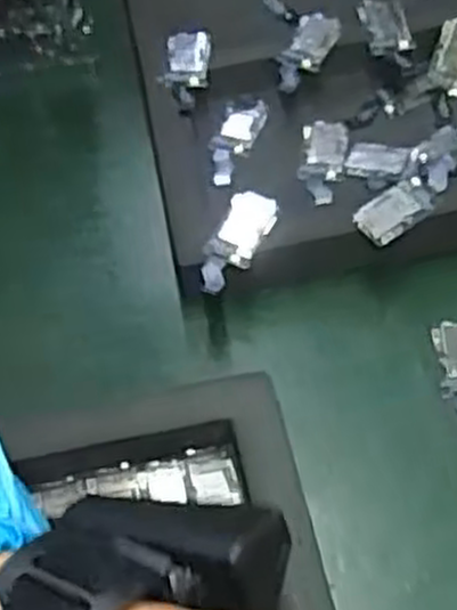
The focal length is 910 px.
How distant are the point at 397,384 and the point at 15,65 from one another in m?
0.30

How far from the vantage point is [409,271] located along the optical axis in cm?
42.8

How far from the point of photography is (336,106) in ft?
1.60

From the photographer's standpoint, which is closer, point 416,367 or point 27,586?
point 27,586

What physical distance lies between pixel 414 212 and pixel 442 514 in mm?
138

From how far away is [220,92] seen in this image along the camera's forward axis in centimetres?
48.5

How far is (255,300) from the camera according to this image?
0.42 meters

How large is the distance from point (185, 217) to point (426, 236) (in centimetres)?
11.3

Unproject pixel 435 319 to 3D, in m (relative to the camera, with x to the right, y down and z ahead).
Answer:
(0.096, 0.007, 0.420)

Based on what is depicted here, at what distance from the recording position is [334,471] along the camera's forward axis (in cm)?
38.3

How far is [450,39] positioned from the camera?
0.49 metres

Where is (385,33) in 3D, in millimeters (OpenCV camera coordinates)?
(83, -142, 497)

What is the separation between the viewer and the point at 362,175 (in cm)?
46.2

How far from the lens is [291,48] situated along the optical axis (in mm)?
486

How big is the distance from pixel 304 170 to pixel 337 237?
0.196 feet

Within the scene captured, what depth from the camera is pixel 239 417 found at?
0.35m

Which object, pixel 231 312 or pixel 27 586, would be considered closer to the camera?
pixel 27 586

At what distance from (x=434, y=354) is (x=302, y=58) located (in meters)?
0.17

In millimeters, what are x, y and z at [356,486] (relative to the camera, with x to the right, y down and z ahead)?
(54, 77, 378)

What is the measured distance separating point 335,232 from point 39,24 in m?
0.25
